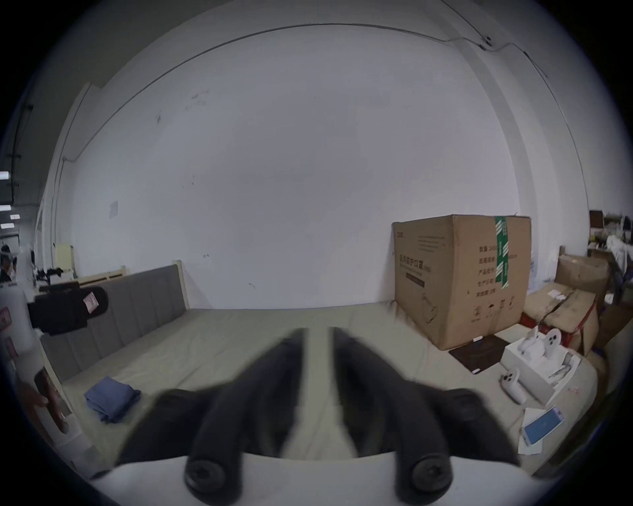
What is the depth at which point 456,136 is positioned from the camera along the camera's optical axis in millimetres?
977

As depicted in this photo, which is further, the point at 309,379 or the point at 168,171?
the point at 168,171

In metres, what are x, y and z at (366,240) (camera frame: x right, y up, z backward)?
(0.308, 0.078, -1.117)

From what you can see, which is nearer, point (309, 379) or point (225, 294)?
point (309, 379)

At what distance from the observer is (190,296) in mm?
1210

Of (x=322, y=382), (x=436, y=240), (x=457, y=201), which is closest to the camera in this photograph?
(x=322, y=382)

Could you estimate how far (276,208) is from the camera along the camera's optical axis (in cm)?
112.3

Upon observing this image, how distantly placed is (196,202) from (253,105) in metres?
0.836

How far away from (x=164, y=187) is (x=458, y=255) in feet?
6.295

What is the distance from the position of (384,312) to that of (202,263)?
1.243 metres

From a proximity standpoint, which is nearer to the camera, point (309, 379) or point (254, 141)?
point (309, 379)

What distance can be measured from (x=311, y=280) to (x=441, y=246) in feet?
2.547

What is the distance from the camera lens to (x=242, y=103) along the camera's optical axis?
1.058m

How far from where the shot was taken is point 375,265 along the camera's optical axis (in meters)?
1.128

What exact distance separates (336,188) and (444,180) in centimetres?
76.7

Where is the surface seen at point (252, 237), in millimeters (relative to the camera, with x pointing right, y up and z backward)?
(-411, 102, -1148)

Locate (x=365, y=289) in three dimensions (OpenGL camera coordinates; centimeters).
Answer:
(31.2, -22.8, -114.3)

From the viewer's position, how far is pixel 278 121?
106.4cm

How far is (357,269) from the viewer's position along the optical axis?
1.135 meters

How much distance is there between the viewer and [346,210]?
3.625 ft

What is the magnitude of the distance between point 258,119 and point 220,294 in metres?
1.273

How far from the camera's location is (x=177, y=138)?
1.103 meters

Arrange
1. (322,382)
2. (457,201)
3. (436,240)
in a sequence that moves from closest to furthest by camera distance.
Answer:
1. (322,382)
2. (436,240)
3. (457,201)
